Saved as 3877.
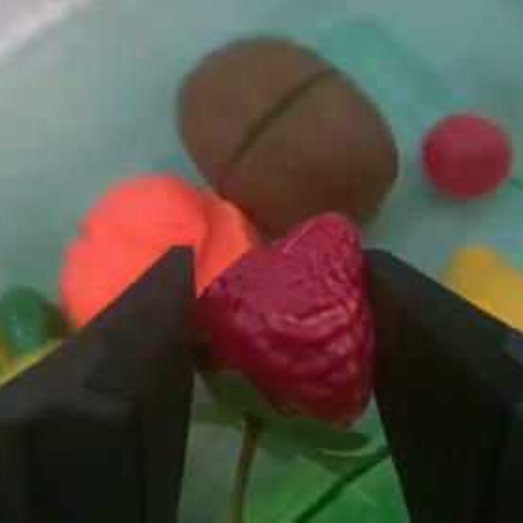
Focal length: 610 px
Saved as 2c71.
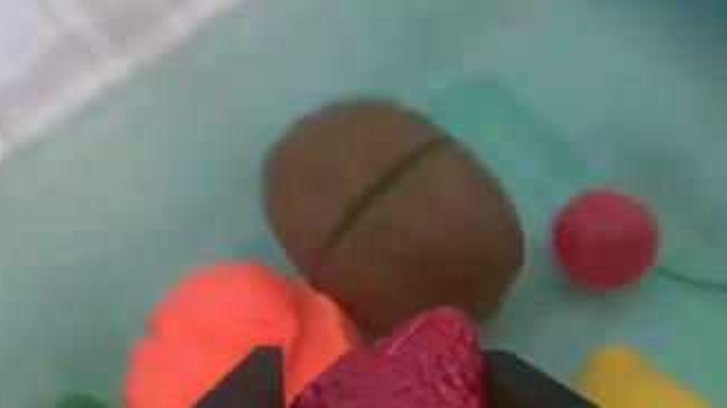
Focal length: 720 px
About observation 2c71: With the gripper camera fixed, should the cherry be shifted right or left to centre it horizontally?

left

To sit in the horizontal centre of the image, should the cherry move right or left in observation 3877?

left

